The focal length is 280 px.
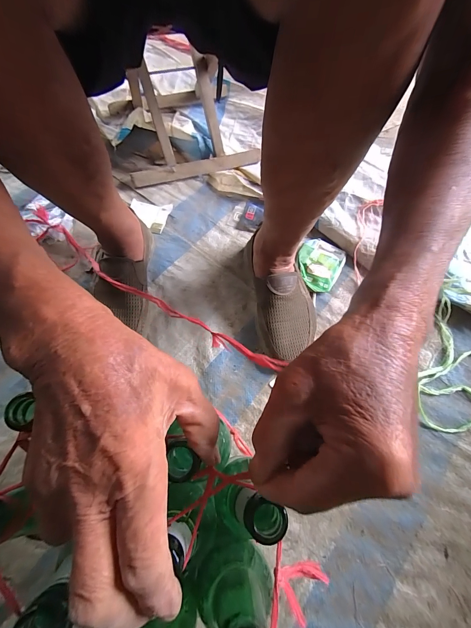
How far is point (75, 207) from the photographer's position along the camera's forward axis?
1.180 ft

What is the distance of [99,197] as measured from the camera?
0.37 m

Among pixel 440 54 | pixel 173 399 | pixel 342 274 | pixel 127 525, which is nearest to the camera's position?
pixel 127 525

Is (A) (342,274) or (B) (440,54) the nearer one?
(B) (440,54)

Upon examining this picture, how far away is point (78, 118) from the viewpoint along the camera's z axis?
0.27 m

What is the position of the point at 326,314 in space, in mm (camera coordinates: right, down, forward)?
(170, 2, 531)

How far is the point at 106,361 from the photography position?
16.1 centimetres

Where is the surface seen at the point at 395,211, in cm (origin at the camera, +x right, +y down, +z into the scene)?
(11.5, -7.4, 20.3)

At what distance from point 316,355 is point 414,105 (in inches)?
9.63

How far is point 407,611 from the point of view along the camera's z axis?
0.38 metres

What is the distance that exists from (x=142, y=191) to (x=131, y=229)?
0.24 m

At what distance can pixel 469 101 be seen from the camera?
7.49 inches

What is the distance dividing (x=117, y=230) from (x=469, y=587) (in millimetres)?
710

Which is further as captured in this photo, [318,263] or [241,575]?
[318,263]

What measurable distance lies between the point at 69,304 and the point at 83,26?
0.841 feet

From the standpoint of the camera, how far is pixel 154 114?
1.932ft

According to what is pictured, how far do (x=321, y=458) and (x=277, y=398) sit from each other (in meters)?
0.04

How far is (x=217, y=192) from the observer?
0.66m

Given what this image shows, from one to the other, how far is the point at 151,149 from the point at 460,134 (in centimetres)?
67.0

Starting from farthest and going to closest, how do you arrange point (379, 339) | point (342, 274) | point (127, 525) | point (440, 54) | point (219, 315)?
point (342, 274) → point (219, 315) → point (440, 54) → point (379, 339) → point (127, 525)

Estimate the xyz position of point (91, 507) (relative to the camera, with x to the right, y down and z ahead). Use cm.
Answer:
(-7.0, 9.4, 13.7)

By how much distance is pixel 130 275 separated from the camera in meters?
0.47

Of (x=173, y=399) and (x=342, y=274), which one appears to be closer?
(x=173, y=399)
